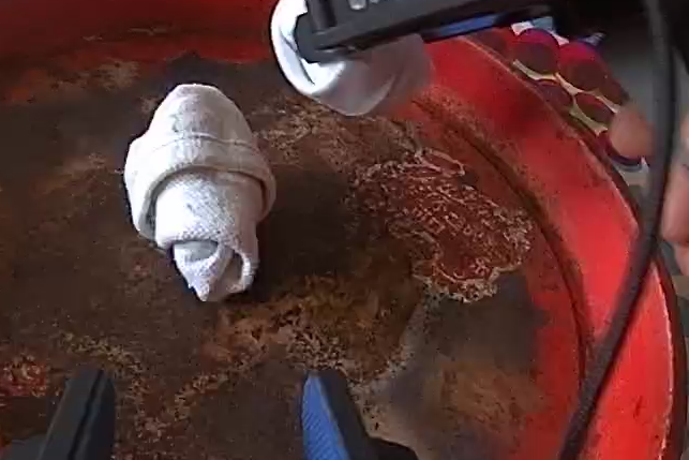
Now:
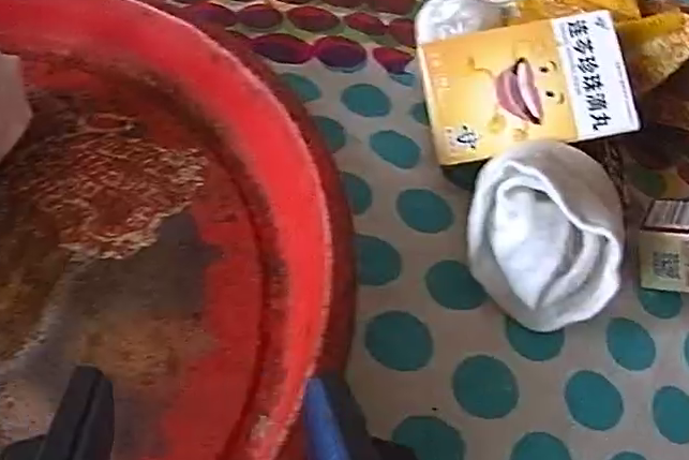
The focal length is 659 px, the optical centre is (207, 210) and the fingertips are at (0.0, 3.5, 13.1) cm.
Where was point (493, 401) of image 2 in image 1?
out of view
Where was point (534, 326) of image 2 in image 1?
out of view
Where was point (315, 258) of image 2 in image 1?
[651, 347]
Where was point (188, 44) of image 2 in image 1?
[531, 111]
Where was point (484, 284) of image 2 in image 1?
out of view
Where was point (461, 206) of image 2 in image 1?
out of view
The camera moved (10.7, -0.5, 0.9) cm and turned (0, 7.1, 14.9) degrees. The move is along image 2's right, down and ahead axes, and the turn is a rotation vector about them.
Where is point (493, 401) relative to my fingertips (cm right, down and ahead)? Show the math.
In image 1: out of view, so can't triangulate
Estimated depth ≈ 19.9 cm
Right of the camera ≈ 9.6 cm
Down from the camera ≈ 6.4 cm
From the fingertips = (right, down, depth) - fingertips = (9.6, 6.4, 19.9) - (0.0, 3.5, 13.1) = (9.6, 2.9, 6.8) cm
Would closing now pinch that exact spot? no
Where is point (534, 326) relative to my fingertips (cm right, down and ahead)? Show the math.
In image 1: out of view, so can't triangulate
Estimated depth ≈ 21.4 cm
Right of the camera ≈ 11.8 cm
Down from the camera ≈ 4.2 cm
From the fingertips = (right, down, depth) - fingertips = (11.8, 4.2, 21.4) - (0.0, 3.5, 13.1) = (11.8, 0.7, 8.3) cm
Would closing now pinch that exact spot? no
